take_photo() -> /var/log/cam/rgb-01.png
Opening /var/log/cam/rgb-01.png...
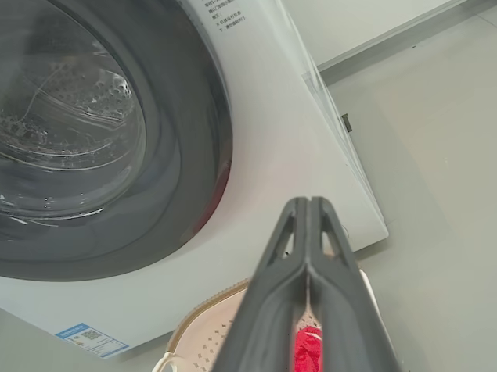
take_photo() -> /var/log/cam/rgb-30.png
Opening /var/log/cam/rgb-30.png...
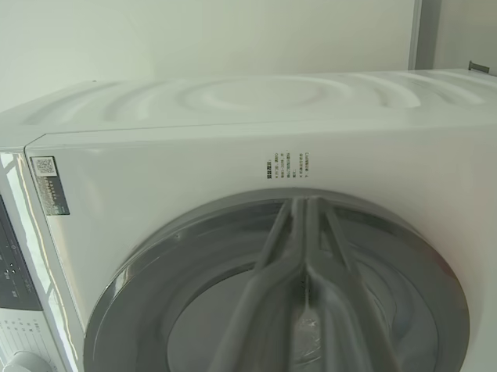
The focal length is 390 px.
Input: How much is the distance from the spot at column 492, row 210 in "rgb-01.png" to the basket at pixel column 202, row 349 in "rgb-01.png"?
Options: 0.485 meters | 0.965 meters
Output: 0.485 meters
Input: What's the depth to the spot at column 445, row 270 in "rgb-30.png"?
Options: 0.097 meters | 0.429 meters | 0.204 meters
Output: 0.429 meters
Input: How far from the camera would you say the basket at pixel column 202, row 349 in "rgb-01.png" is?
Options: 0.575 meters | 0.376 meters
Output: 0.575 meters
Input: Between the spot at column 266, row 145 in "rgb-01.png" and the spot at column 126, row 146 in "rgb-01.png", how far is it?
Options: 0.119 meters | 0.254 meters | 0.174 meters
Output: 0.174 meters
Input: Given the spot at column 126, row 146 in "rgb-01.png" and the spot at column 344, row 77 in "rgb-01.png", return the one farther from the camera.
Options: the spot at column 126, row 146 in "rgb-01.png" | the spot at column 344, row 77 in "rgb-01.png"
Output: the spot at column 344, row 77 in "rgb-01.png"
